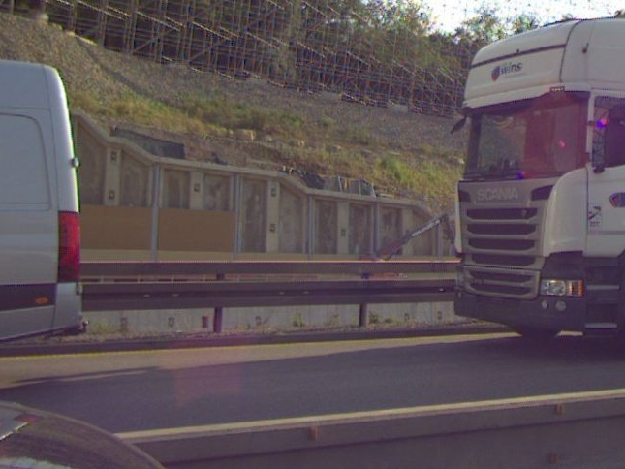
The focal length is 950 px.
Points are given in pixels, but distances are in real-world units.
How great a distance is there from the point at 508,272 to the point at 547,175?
124 centimetres

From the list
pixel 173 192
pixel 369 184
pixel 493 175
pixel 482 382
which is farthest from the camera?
pixel 369 184

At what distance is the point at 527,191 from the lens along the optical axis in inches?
412

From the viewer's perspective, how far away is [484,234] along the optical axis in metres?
11.1

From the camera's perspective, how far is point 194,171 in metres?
58.1

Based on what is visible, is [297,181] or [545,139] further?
[297,181]

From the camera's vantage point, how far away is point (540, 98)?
12408 mm

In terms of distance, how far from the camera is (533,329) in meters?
12.3

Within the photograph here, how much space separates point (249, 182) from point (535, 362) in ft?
168

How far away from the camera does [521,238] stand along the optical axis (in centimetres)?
1055

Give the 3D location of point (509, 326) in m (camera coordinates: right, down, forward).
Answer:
(2.64, 1.17, 12.56)

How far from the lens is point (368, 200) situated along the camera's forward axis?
6355 centimetres

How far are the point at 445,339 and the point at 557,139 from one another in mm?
3073

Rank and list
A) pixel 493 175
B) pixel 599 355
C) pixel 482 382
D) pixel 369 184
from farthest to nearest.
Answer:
pixel 369 184 > pixel 493 175 > pixel 599 355 > pixel 482 382

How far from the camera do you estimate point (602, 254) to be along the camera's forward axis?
10358 mm

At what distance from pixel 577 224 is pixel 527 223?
616 mm

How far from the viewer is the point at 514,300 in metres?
10.6

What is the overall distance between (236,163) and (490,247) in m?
48.5

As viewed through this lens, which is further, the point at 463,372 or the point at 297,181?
the point at 297,181

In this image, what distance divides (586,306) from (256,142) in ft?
193

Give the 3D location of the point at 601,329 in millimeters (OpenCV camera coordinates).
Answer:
(3805, 1213, 12201)

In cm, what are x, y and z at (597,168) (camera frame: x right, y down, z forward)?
(312, -70, 1014)

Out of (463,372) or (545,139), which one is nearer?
(463,372)
